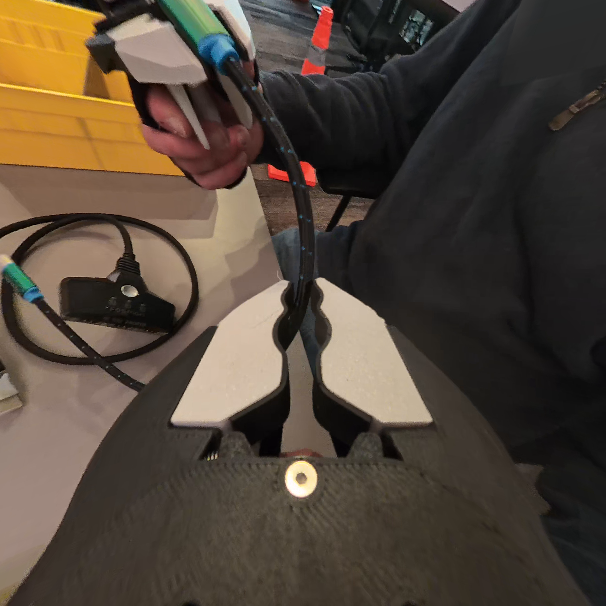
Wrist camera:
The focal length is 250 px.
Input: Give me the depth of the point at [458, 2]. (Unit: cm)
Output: Maybe 44.4 cm.
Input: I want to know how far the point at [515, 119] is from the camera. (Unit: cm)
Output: It's 23.5 cm away.
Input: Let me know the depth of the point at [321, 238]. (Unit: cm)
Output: That's 45.8 cm.
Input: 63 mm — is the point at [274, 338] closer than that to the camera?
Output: no
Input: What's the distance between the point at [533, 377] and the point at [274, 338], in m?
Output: My estimate is 0.303 m.
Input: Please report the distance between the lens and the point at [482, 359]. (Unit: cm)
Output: Its depth is about 26.8 cm.
